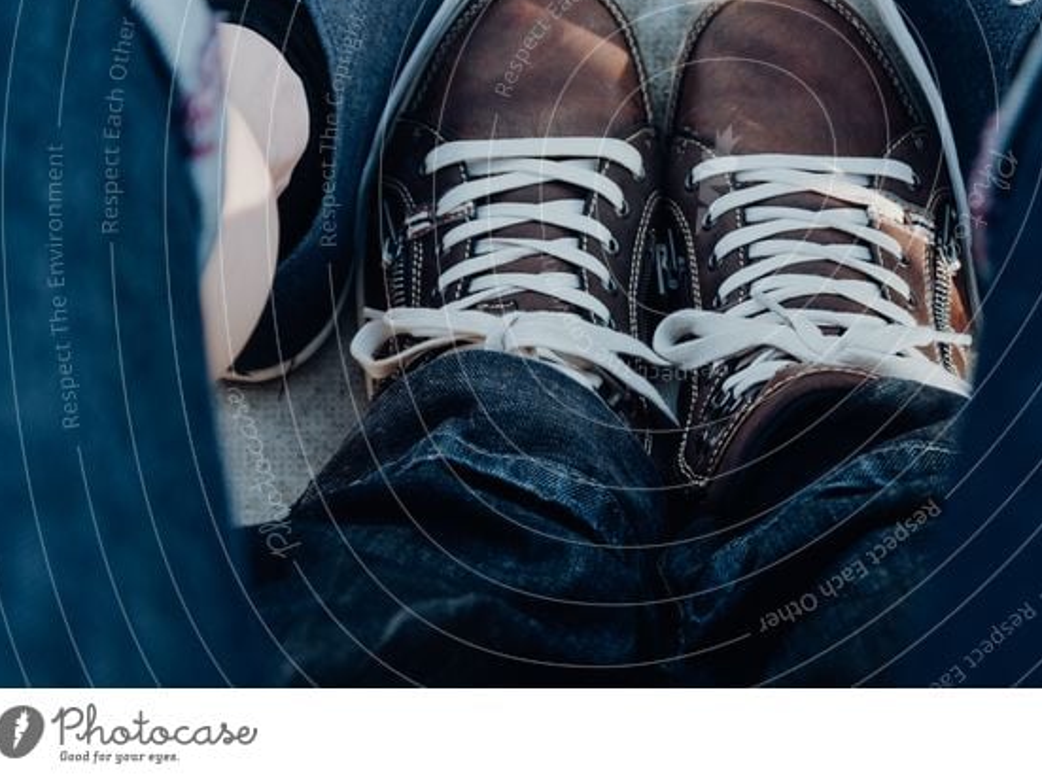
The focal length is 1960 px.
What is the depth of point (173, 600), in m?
0.675
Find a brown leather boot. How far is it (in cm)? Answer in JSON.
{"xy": [802, 233], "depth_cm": 76.4}
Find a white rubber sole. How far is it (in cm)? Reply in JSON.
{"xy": [424, 55], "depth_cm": 77.2}
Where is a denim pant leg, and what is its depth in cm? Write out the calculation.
Position in the image: (475, 538)
Edges: (260, 587), (660, 500)
Size in the image = √((660 - 260)² + (587 - 500)²) = 409 px
Real size ≈ 13.9 cm
Depth = focal length × real size / size in the image = 1960 × 13.9 / 409 = 66.6 cm
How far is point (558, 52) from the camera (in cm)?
76.7
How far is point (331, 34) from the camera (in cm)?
74.4
